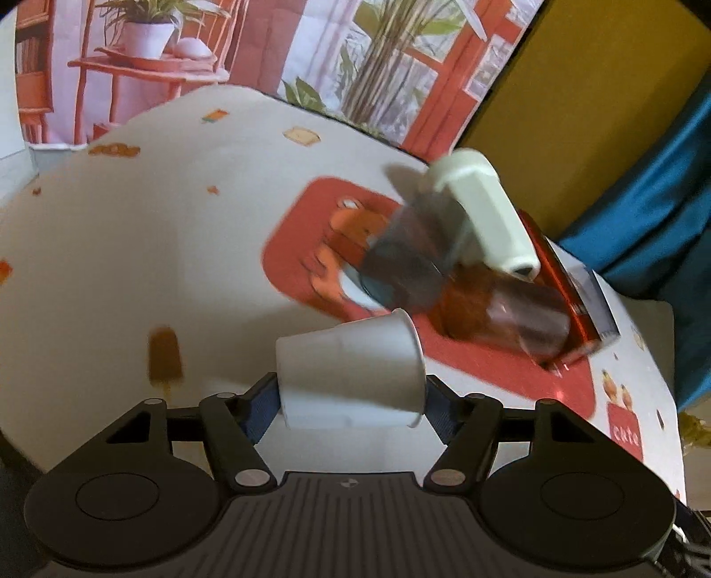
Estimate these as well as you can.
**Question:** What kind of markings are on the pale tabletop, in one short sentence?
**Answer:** It has scattered orange and brown printed shapes and a big red patch with a cartoon animal on it.

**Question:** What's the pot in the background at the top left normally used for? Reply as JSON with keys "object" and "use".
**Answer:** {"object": "pot", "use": "holding a growing plant"}

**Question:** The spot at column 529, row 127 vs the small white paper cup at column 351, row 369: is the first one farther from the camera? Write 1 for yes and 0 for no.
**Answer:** 1

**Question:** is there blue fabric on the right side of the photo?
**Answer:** Yes, there is.

